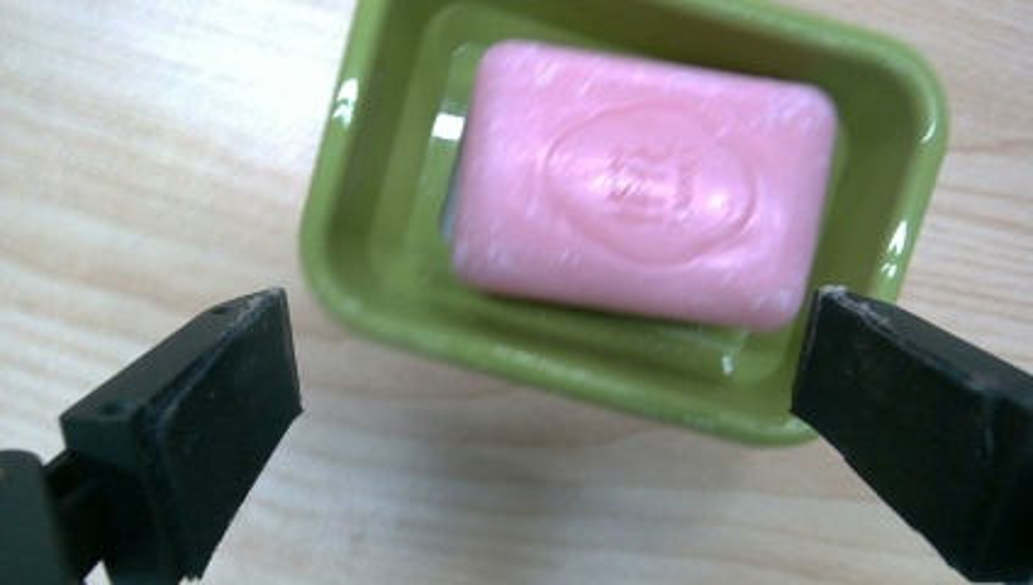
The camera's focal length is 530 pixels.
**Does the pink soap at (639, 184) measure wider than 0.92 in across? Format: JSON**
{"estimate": true}

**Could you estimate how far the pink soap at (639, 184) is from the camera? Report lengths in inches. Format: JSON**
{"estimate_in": 4.1}

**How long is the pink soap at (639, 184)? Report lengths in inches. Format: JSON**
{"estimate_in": 3.0}

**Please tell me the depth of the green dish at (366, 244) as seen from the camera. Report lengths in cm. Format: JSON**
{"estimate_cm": 13.0}

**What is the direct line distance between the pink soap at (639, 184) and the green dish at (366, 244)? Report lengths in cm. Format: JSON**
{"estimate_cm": 6.7}

